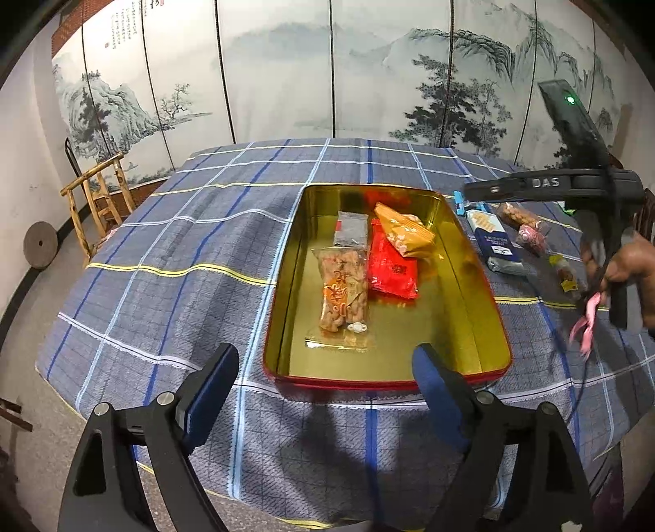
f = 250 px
Depth ordering question: the orange packet at 403,231 in front of the blue plaid-clothed desk at 164,254 relative to the camera? Format: JSON

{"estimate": true}

Depth ordering question: the point at 516,269 in front of the point at 221,421 relative to the camera? Format: JSON

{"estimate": false}

Depth ordering question: the point at 213,273 in front of the point at 346,335 relative to the camera? Format: JSON

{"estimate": false}

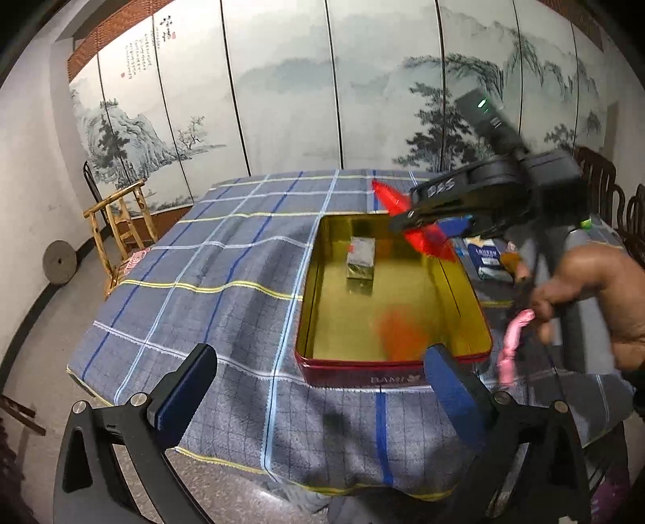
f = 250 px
Depth ordering question: the point at 189,175 in front of the red packet at 427,238 relative to the camera? Format: JSON

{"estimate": false}

Depth ordering question: the point at 443,463 in front of the point at 173,418 relative to the camera? Format: JSON

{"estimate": false}

Depth ordering question: the point at 369,233 in front of the point at 236,389 relative to the camera? Format: JSON

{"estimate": false}

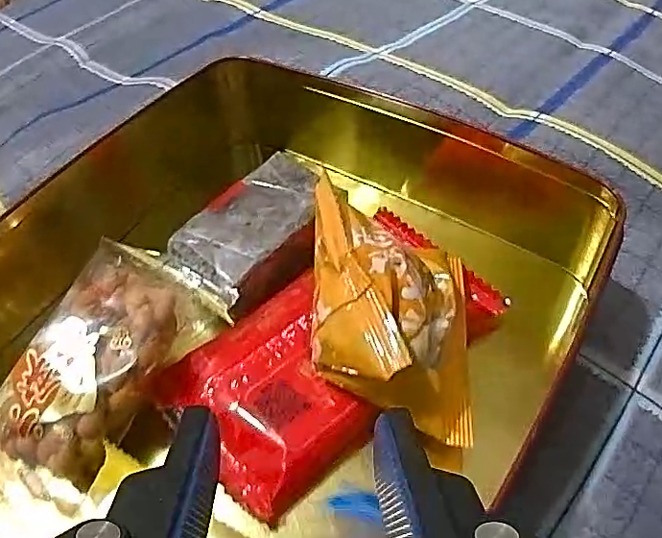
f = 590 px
Depth ordering question: the shiny gold metal tin at 569,234 in front of the point at 193,102 relative to the camera? Format: JSON

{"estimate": true}

Depth ordering question: the point at 224,378 in front of the point at 405,59 relative to the camera? Format: JSON

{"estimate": true}

Depth ordering question: the point at 403,368 in front of the point at 407,518 relative to the camera? Format: JSON

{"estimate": false}

